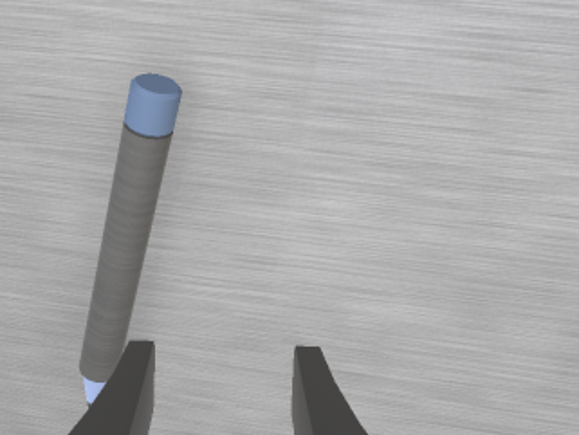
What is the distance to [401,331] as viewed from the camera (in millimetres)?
204

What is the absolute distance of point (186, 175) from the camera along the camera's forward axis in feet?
0.593

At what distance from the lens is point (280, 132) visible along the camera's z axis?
17.2 cm

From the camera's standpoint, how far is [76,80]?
0.550ft

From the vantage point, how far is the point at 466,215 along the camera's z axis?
182 mm

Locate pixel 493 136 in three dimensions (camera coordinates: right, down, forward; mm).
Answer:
(48, -19, 169)

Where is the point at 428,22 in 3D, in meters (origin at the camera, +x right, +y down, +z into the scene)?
(0.031, -0.043, 0.155)

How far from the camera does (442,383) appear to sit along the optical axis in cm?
21.4

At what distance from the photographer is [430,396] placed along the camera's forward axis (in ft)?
0.712

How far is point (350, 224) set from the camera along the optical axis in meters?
0.186
